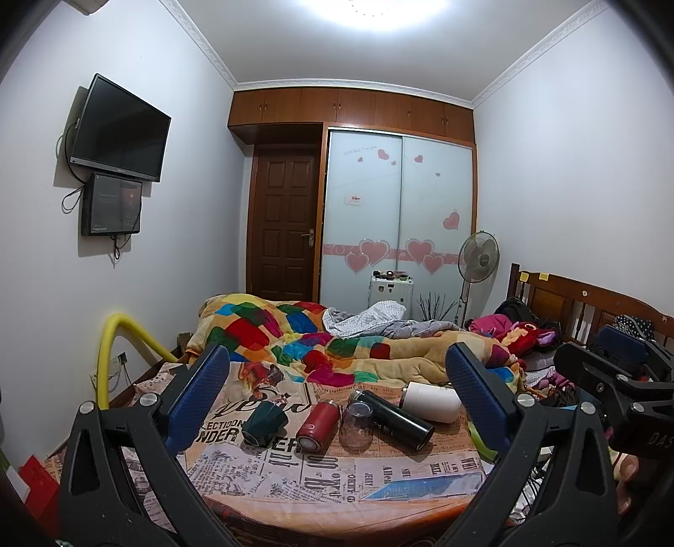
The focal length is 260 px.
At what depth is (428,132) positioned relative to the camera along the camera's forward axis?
2167mm

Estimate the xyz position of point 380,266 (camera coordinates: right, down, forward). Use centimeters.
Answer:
(39.6, -4.1, 239.7)

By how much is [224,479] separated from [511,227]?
7.233 ft

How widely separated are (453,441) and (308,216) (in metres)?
2.750

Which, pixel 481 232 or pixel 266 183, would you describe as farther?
pixel 266 183

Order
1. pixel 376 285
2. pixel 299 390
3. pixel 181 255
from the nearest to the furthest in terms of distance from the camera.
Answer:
pixel 299 390, pixel 181 255, pixel 376 285

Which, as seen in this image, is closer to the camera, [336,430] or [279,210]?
[336,430]

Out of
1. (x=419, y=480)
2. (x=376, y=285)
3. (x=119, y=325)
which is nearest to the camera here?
(x=419, y=480)

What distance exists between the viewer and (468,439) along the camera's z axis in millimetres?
423

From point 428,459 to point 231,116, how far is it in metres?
2.935

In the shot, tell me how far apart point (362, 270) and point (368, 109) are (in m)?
1.585

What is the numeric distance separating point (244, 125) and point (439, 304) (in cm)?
264.1

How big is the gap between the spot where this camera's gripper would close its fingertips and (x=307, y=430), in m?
0.390

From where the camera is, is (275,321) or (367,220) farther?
(367,220)

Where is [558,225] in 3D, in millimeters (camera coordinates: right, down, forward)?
(1336, -277, 1129)

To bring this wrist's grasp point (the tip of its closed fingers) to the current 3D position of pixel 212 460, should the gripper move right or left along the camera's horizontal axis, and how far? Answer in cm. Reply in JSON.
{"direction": "left", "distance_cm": 24.3}

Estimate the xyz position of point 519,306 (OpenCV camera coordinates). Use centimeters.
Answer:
(111.8, 22.0, 130.6)

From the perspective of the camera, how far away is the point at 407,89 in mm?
2059

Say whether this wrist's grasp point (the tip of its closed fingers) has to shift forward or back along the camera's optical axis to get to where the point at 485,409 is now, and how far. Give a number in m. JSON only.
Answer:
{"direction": "back", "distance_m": 0.060}

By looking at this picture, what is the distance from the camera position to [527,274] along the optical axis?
4.604ft

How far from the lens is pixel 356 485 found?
0.337 meters

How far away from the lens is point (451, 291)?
93.82 inches

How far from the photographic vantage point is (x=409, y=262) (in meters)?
2.378

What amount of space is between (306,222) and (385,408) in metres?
2.632

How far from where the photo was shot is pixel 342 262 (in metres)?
2.405

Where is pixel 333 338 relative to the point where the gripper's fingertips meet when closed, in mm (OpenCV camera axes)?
(-20, 258, 974)

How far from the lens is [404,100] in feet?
6.933
